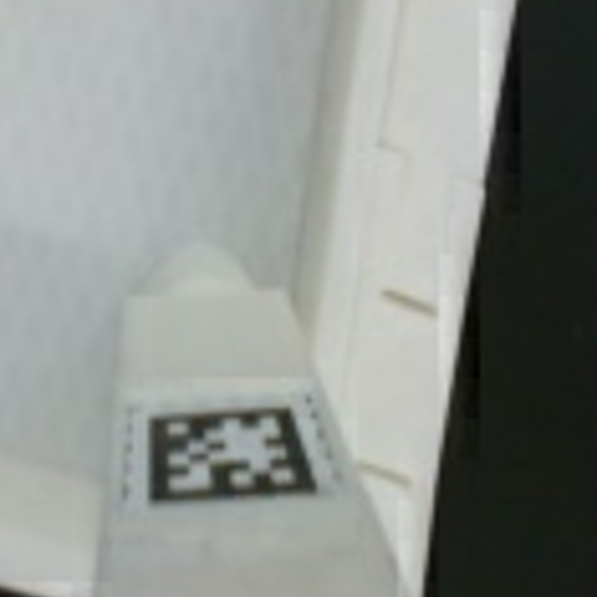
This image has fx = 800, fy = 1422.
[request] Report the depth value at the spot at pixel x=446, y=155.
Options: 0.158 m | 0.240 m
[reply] 0.158 m
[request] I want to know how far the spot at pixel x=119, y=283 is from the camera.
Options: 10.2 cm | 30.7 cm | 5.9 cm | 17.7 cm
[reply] 17.7 cm
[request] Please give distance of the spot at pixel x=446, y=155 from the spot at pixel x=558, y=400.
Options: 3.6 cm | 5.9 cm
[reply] 5.9 cm
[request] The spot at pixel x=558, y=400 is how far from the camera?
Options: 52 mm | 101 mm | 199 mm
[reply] 199 mm
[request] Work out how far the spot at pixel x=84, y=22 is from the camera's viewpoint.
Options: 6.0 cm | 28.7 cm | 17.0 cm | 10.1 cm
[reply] 17.0 cm
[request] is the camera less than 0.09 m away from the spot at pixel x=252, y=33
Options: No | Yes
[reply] No
